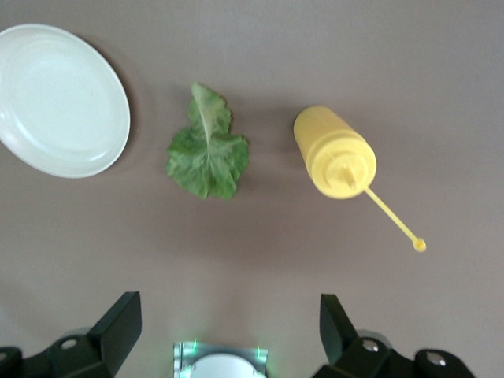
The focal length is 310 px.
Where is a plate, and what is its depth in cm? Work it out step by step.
Pixel: (65, 109)
Endpoints: (64, 31), (64, 176)
Span in the image = 176 - 31 = 145 px
True span ≈ 19.9 cm
Depth = focal length × true span / span in the image = 310 × 19.9 / 145 = 42.5 cm
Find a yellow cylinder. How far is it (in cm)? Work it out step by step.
Pixel: (340, 161)
Endpoints: (308, 170), (356, 133)
Span in the image = √((356 - 308)² + (170 - 133)²) = 61 px
True span ≈ 5.9 cm
Depth = focal length × true span / span in the image = 310 × 5.9 / 61 = 30.0 cm
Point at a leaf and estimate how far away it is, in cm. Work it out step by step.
Pixel: (207, 163)
Endpoints: (193, 194), (226, 107)
Span in the image = √((226 - 193)² + (194 - 107)²) = 93 px
True span ≈ 14.3 cm
Depth = focal length × true span / span in the image = 310 × 14.3 / 93 = 47.7 cm
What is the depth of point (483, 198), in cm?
47.6
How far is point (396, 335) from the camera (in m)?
0.606
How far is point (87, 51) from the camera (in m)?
0.384
